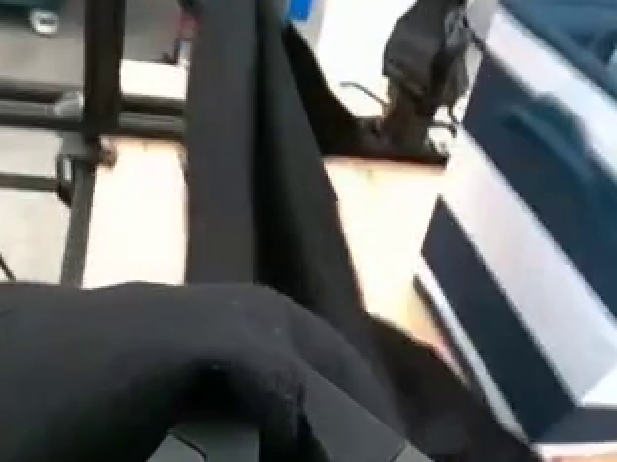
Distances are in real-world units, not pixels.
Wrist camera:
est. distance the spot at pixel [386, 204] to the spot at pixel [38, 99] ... 0.408 meters
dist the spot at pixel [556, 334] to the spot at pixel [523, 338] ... 0.037 meters
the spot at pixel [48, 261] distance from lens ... 1.452 meters
